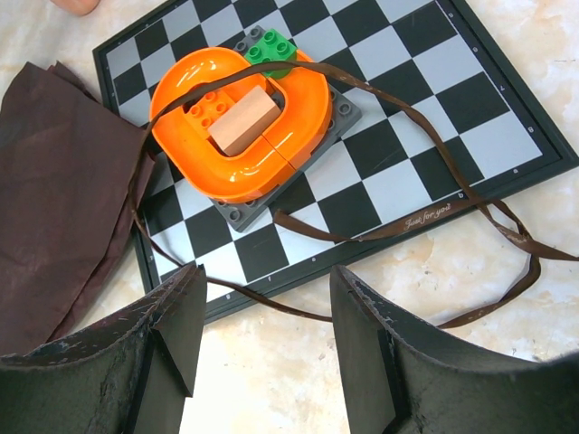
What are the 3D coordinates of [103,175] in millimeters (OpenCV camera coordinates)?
(-173, -38, 356)

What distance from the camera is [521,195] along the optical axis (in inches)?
10.48

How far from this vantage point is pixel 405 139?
27.8cm

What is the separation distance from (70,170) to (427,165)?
0.343 metres

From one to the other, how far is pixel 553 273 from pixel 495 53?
15.2 centimetres

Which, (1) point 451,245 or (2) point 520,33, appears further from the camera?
(2) point 520,33

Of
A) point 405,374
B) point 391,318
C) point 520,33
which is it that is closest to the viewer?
point 405,374

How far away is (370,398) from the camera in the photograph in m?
0.091

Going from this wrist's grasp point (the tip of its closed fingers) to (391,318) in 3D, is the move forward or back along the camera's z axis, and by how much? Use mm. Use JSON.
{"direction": "back", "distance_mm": 56}

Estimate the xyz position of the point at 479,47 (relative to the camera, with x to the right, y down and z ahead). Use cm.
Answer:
(13.4, -12.0, 27.9)

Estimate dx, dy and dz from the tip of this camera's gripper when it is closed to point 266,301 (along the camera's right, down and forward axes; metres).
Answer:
(-0.007, 0.039, 0.130)

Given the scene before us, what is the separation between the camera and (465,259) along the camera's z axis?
0.267 m

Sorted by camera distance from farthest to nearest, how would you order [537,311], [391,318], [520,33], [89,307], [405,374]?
[89,307], [520,33], [537,311], [391,318], [405,374]

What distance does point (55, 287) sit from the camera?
358 mm

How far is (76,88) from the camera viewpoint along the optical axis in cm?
40.2

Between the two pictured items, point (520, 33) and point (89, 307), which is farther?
point (89, 307)

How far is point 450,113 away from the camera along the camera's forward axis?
274mm

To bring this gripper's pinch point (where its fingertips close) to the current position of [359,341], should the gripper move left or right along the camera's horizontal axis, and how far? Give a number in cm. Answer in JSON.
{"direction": "right", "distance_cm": 2.8}

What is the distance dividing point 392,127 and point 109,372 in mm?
260

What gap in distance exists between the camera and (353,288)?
11.5 centimetres

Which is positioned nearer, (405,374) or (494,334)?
(405,374)

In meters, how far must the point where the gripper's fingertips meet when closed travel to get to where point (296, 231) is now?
0.137

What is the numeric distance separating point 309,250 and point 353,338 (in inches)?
6.83

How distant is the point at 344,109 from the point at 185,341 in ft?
0.725

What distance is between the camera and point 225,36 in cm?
35.3

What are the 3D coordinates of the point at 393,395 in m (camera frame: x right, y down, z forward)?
(0.019, 0.033, 0.073)

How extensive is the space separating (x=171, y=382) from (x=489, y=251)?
233 mm
